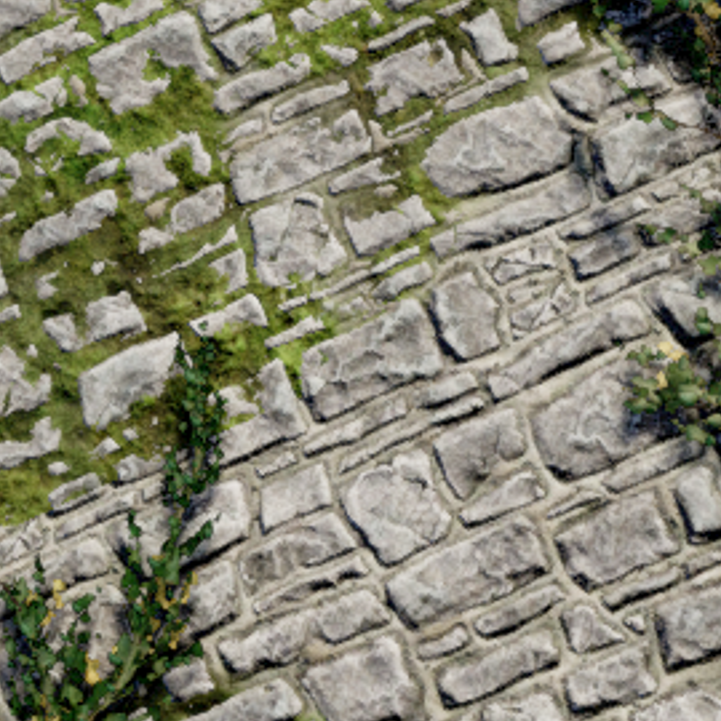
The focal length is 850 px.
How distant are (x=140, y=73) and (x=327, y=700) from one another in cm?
567

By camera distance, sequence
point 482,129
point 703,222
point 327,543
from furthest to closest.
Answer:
point 327,543 > point 482,129 > point 703,222

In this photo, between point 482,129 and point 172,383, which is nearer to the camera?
point 482,129

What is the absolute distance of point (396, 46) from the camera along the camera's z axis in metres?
7.31

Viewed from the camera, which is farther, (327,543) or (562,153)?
(327,543)

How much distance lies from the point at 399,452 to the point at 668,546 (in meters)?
2.31

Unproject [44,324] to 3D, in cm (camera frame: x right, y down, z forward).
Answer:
(-273, -40, 830)

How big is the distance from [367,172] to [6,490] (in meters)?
4.20

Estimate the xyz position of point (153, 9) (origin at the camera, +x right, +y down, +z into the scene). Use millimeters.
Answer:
(-1872, -3283, 7974)

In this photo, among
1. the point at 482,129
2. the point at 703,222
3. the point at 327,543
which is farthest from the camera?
the point at 327,543

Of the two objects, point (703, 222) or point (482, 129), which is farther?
point (482, 129)

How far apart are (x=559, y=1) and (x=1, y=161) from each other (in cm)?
532

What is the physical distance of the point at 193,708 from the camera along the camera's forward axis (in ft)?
26.0

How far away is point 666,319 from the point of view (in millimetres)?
6697

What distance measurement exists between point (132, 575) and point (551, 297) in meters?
4.14

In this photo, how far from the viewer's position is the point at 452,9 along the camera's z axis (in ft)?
23.5

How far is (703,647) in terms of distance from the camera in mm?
6696

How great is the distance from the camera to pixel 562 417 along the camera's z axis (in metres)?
6.97

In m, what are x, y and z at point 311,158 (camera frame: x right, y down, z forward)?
(-0.40, -1.81, 7.56)

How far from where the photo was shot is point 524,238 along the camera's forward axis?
702cm

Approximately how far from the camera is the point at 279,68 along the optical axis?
25.0 feet

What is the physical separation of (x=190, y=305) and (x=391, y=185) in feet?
6.75

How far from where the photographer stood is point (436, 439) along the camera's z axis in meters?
7.28
